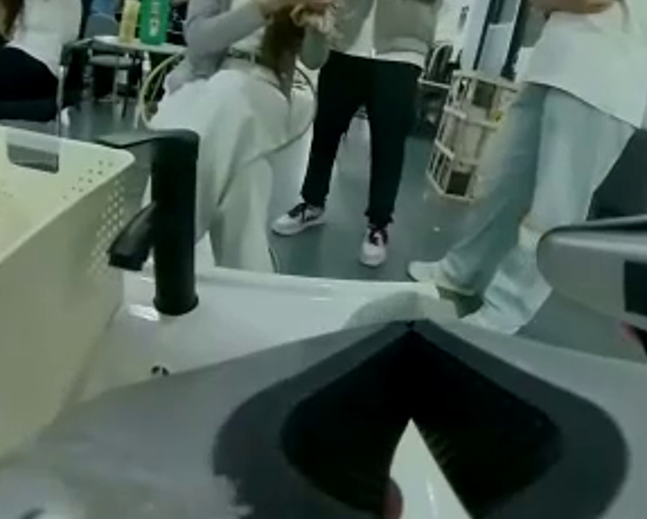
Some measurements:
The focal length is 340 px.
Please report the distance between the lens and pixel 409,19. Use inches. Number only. 36.9
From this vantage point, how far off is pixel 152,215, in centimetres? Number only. 27.5
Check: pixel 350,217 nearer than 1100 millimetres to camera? Nope.
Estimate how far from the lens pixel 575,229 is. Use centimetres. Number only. 12.2
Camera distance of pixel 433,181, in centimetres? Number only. 234.7
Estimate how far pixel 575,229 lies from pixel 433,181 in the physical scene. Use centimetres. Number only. 239.1
